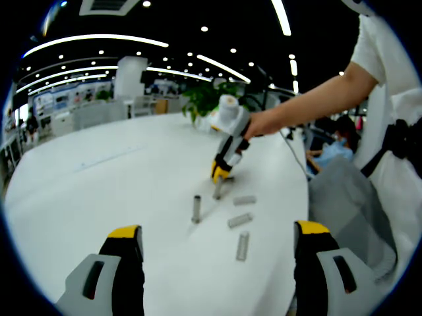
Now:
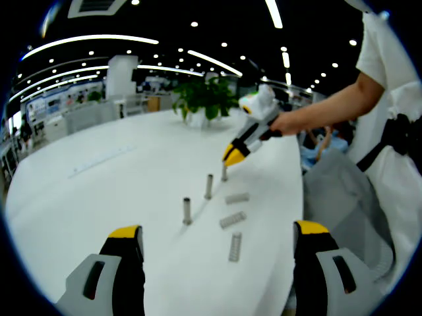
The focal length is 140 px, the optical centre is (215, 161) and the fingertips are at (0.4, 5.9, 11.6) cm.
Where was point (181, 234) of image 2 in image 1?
[189, 232]
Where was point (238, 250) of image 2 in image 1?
[245, 250]
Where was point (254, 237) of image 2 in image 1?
[260, 238]
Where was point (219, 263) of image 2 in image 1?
[225, 262]
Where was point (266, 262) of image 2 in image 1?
[271, 262]
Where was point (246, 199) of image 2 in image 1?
[253, 201]
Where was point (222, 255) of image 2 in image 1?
[229, 254]
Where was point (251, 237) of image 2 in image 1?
[258, 237]
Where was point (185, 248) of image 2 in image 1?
[193, 246]
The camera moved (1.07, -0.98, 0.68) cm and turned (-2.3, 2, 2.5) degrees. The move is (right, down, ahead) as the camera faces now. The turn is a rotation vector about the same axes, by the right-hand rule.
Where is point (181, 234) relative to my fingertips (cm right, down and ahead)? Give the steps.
In image 1: (189, 232)
Lens distortion: too large to triangulate
Depth ≈ 20.6 cm
Right of the camera ≈ -5.6 cm
Down from the camera ≈ 12.2 cm
From the fingertips = (right, down, depth) - fingertips = (-5.6, 12.2, 20.6) - (0.4, 5.9, 11.6) = (-6.0, 6.3, 9.0) cm
Between the fingers? no
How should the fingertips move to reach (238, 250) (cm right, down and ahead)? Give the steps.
In image 1: (245, 250)
Lens distortion: large, but it has little effect on this depth
With the camera's turn undone = (245, 250) rotated by (2.3, -2, -2.5) degrees = (243, 240)
Parallax in y = 240 - 250 = -10 px
Pixels from centre = 240 - 161 = 79 px
Depth = (focal length · move down - pixels from centre · move ahead) / parallax = (140 · (-0.98) - 79 · 0.68) / (-10) = (-137.2 - 53.72) / (-10) = -190.92 / (-10) = 19.1 cm
Right of the camera ≈ 3.7 cm
Down from the camera ≈ 14.5 cm
From the fingertips = (right, down, depth) - fingertips = (3.7, 14.5, 19.1) - (0.4, 5.9, 11.6) = (3.3, 8.6, 7.5) cm
Between the fingers? no
